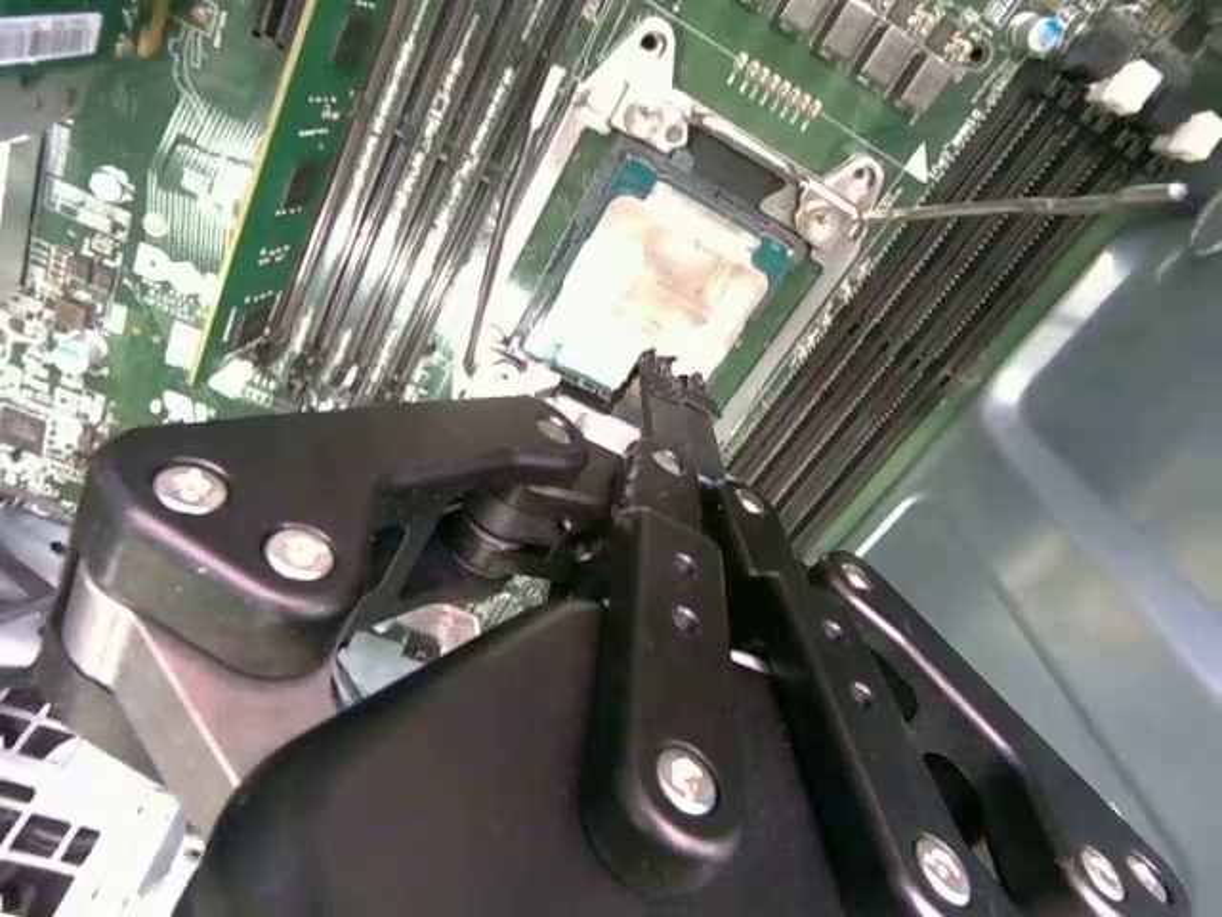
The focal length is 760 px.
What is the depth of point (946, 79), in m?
0.156
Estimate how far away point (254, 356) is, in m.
0.176
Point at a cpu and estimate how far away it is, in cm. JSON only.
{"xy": [659, 287], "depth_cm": 17.7}
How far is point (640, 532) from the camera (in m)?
0.095
